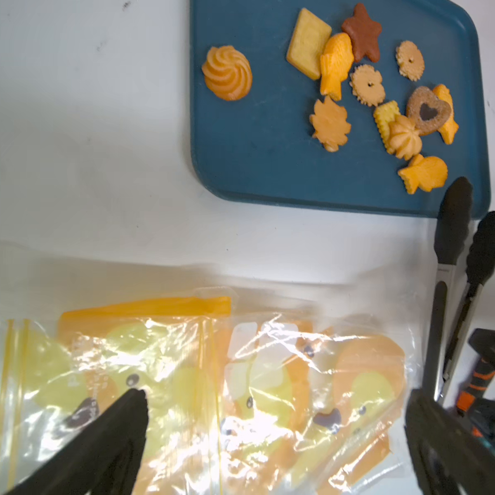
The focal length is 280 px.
If the gripper must move away from the brown star, should it shift right or left in this view?
Answer: left
If this photo were turned upside down, would the round orange cookie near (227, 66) show up to the right or left of the brown star?
Answer: right
